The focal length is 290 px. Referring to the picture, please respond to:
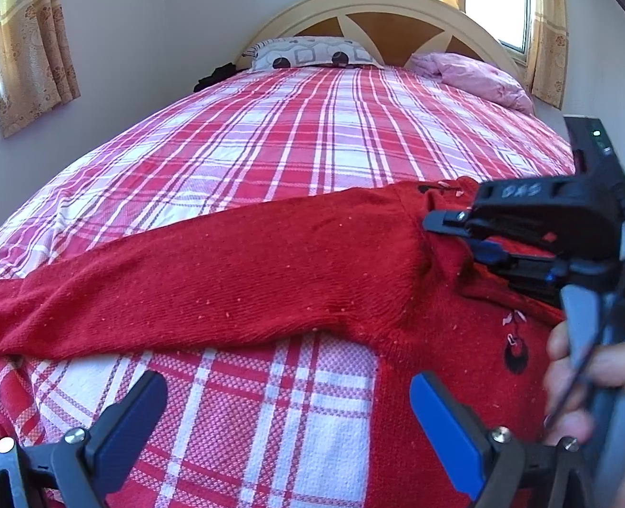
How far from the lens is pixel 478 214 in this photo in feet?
0.492

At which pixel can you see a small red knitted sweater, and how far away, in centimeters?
(248, 279), 19.2 centimeters

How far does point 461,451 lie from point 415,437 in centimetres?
6.2

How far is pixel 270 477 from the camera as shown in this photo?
0.107 m

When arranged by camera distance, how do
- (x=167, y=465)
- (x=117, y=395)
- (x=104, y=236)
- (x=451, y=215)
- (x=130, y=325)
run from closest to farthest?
(x=167, y=465) < (x=117, y=395) < (x=130, y=325) < (x=451, y=215) < (x=104, y=236)

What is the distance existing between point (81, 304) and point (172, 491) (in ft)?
0.502

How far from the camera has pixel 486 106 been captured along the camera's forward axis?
2.763 feet

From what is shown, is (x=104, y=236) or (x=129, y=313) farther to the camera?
(x=104, y=236)

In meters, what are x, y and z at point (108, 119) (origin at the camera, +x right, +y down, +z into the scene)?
(-1.025, -0.748, 1.130)

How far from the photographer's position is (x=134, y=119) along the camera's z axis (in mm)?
1326

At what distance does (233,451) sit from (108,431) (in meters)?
0.078

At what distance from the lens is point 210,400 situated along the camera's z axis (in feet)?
0.442

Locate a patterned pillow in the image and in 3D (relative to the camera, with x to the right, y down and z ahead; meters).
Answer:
(310, 55), at (0.012, -0.901, 1.102)

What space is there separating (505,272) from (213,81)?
1750 millimetres

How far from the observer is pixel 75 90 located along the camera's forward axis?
831 millimetres

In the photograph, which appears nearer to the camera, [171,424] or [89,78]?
[171,424]

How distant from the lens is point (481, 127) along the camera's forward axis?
0.586m

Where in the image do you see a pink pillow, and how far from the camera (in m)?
(477, 77), 0.999 m

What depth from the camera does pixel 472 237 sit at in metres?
0.171

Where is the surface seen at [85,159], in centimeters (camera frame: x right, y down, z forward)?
(-43.0, -20.2, 42.0)

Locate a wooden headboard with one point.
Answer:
(386, 22)
